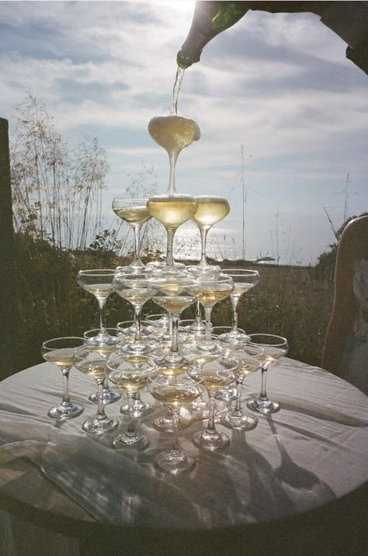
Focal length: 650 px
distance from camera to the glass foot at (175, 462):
37.8 inches
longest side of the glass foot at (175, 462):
2.4 inches
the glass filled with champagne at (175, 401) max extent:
5.9 inches
